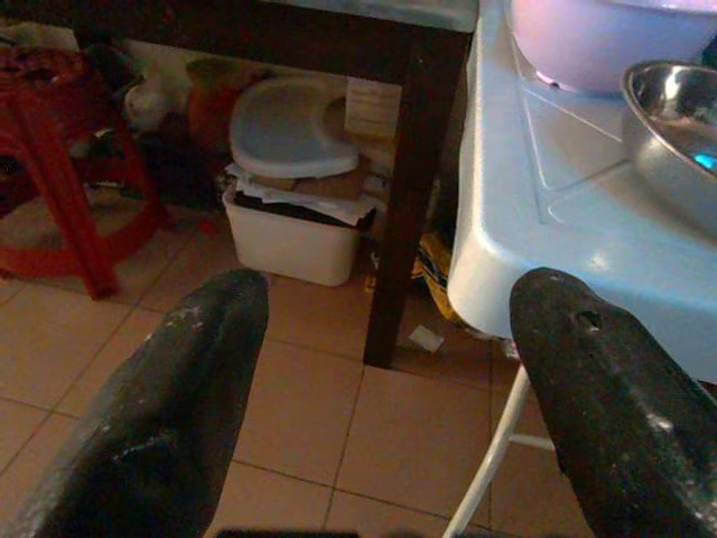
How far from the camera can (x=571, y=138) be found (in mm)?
266

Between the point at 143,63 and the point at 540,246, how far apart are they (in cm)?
123.7

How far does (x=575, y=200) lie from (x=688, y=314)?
69mm

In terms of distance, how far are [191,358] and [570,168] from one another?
227 millimetres

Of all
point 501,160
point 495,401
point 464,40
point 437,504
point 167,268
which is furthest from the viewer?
point 167,268

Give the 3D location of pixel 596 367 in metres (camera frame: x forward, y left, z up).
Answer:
(0.068, -0.036, -0.015)

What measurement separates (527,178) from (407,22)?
350 mm

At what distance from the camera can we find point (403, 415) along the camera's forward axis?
2.858 feet

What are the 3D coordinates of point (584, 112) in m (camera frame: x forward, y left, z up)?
(0.297, -0.146, 0.101)

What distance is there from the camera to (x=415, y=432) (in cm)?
84.8

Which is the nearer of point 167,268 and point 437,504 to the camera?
point 437,504

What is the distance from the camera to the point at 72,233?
0.891 meters

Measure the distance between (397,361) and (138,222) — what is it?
646mm

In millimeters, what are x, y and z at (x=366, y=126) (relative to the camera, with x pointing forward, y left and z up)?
(1043, -14, 321)

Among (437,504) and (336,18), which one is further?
(437,504)

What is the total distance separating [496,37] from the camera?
0.416 meters

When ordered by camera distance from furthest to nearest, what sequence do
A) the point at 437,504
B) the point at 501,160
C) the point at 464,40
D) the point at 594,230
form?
the point at 437,504, the point at 464,40, the point at 501,160, the point at 594,230

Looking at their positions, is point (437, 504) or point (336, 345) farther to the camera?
point (336, 345)

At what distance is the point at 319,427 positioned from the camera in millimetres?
846

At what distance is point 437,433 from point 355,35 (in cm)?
68.0

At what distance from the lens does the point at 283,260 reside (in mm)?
1064

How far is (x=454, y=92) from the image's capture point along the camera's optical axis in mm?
534

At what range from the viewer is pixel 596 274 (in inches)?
6.86
